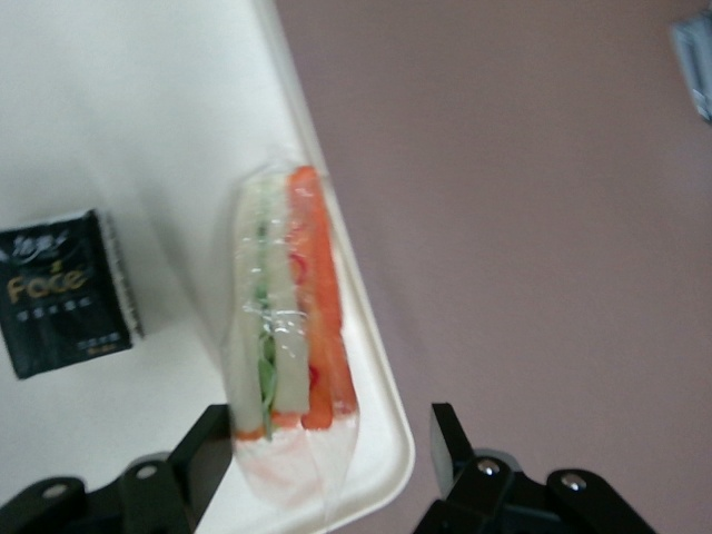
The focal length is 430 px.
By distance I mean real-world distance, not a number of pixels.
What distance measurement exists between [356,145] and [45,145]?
0.556 feet

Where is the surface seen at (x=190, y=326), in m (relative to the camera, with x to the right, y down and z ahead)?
(-0.097, 0.034, 0.244)

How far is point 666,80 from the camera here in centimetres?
31.6

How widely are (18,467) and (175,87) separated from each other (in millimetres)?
222

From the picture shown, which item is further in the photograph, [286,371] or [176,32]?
[176,32]

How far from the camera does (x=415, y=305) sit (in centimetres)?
27.7

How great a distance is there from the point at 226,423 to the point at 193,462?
1.17 inches

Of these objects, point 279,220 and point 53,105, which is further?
point 53,105

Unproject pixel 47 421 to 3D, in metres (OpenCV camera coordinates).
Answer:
(-0.169, 0.083, 0.229)

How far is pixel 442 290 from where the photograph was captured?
0.28 metres

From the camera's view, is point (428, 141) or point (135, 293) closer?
point (135, 293)

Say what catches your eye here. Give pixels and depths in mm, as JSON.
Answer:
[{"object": "sandwich", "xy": [286, 335], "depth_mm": 158}, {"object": "small black packet", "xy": [66, 290], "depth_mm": 202}]

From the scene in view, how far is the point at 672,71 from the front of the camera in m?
0.32

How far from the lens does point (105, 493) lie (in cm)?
9.8

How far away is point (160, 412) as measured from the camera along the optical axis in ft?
0.79

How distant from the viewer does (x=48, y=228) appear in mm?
201

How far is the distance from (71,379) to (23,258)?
0.241 feet

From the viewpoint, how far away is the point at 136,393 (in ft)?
0.78
